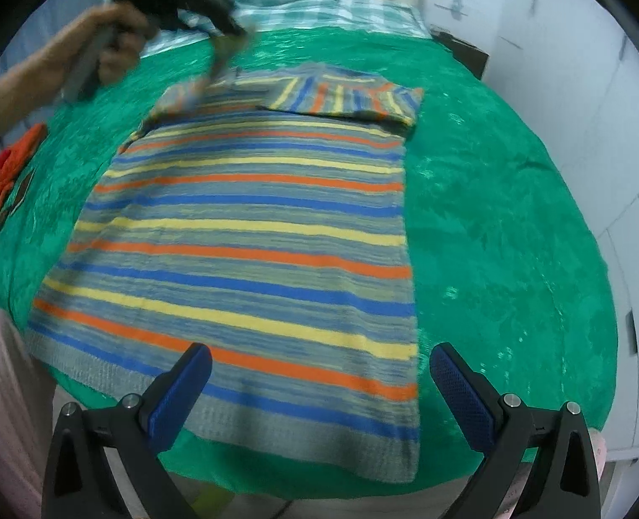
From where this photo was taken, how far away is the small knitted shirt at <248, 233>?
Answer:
18.4 cm
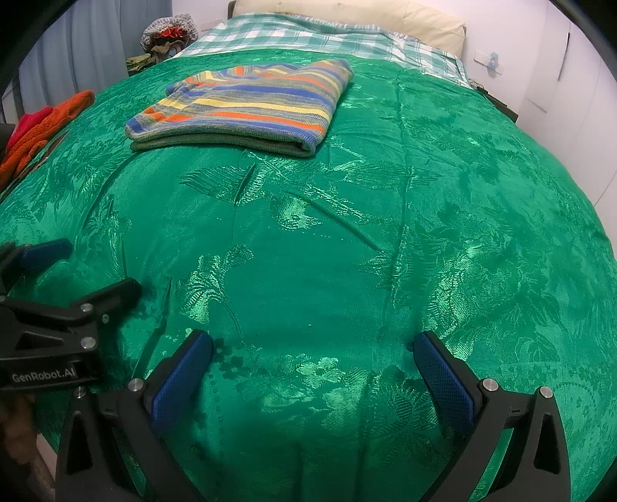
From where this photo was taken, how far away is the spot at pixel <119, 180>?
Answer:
13.8 cm
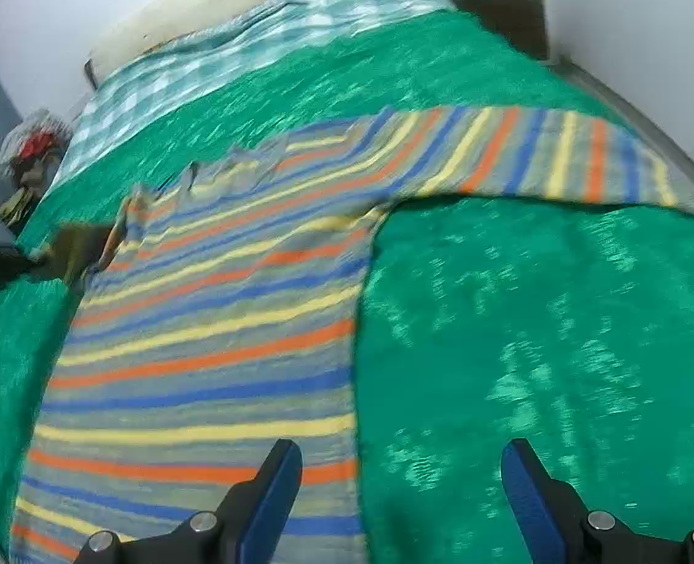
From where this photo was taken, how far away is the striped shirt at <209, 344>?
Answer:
26.3 cm
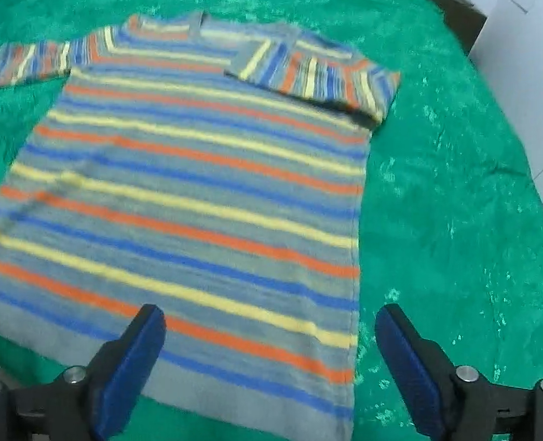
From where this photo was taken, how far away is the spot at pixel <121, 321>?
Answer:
19.7 cm
